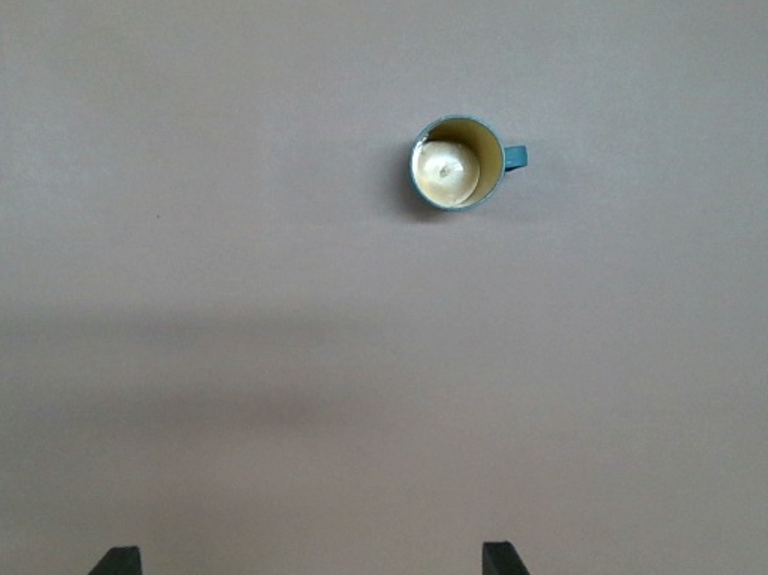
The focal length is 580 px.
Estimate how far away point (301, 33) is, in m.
0.57
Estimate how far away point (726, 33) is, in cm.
55.5
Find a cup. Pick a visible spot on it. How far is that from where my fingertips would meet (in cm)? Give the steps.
Where the fingertips would meet: pixel (315, 551), depth ≈ 16.4 cm
Cup: pixel (460, 160), depth ≈ 59.0 cm
Forward = object depth - fingertip depth = 59.0 - 16.4 = 42.6 cm
Right of the fingertips ≈ 12.1 cm
Down from the fingertips ≈ -24.5 cm
Straight-line distance = √(forward² + right² + down²) = √(42.6² + 12.1² + (-24.5)²) = 50.6 cm
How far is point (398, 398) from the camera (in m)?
0.65
